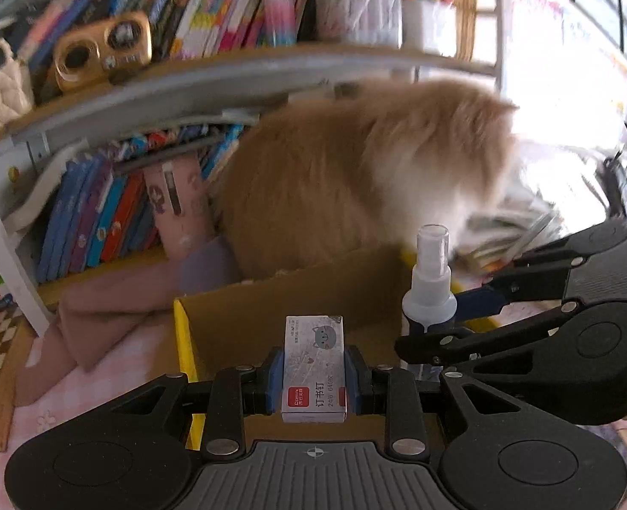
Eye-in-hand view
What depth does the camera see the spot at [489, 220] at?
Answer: 17.6 inches
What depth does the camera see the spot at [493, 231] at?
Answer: 17.0 inches
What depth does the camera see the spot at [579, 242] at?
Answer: 5.0 inches
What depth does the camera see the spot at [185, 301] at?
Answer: 10.4 inches
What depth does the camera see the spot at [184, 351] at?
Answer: 8.6 inches
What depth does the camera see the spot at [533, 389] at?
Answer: 3.0 inches
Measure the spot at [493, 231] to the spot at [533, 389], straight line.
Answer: 16.6 inches
